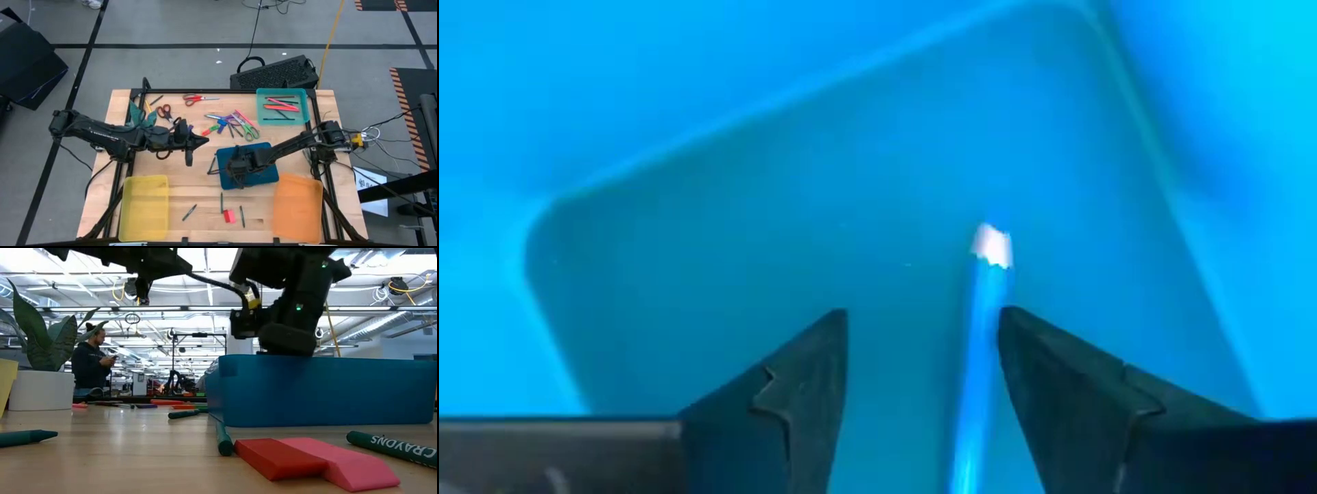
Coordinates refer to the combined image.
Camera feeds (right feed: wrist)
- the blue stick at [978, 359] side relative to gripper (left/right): right
